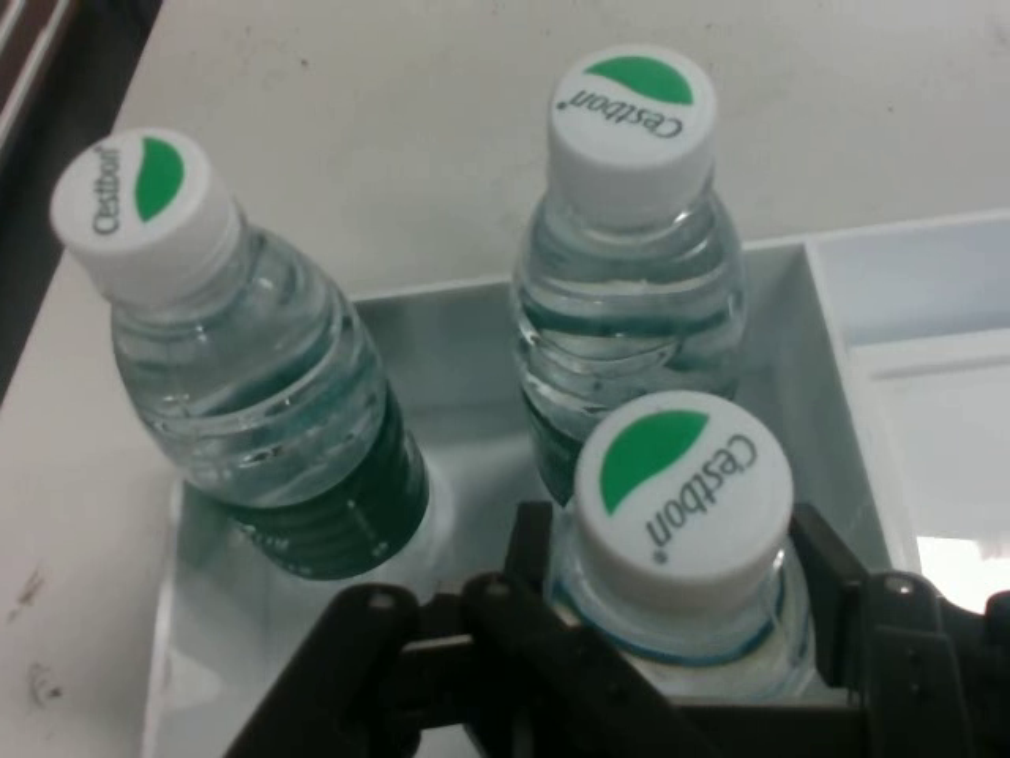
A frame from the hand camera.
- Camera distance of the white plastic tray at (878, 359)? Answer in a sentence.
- The white plastic tray at (878, 359) sits about 26.9 centimeters away.
